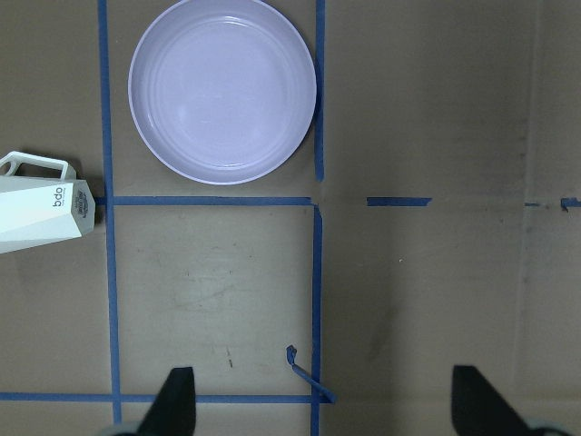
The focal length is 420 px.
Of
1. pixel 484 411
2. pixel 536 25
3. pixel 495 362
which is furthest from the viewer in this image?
pixel 495 362

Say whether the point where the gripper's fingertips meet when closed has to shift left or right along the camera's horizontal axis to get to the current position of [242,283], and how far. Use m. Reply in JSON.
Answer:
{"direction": "left", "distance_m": 0.072}

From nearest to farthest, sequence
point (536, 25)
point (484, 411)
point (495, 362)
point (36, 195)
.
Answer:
point (484, 411)
point (36, 195)
point (536, 25)
point (495, 362)

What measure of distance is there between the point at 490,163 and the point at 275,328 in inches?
12.31

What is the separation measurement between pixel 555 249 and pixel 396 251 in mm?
185

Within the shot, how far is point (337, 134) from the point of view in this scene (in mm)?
473

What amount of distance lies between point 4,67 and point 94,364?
35.6 centimetres

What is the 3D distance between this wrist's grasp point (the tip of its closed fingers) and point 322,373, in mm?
368

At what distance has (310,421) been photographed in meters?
0.511

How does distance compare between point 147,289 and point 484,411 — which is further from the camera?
point 147,289

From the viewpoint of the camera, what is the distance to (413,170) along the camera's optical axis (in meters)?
0.478

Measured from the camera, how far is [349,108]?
0.470m

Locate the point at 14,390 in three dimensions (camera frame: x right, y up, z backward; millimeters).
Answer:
(-339, -210, -506)

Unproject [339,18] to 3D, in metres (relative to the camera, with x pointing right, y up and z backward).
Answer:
(0.049, 0.218, -0.459)

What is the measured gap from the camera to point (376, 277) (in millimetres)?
492

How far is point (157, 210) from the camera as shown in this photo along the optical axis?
0.483m

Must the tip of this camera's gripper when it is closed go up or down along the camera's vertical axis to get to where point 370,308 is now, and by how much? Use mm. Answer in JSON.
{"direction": "down", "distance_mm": 49}

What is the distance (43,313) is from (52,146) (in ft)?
0.646

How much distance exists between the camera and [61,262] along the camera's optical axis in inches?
19.27

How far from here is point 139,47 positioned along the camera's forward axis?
0.437 m

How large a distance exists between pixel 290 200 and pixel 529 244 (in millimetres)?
283

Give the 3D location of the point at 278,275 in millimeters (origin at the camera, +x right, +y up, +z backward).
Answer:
(-19, -68, -491)

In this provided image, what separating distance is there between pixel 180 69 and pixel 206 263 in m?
0.220

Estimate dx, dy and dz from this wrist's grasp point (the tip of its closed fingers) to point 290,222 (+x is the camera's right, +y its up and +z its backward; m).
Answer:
(-0.017, 0.053, -0.324)

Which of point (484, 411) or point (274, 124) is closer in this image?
point (484, 411)

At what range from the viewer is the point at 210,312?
496 millimetres
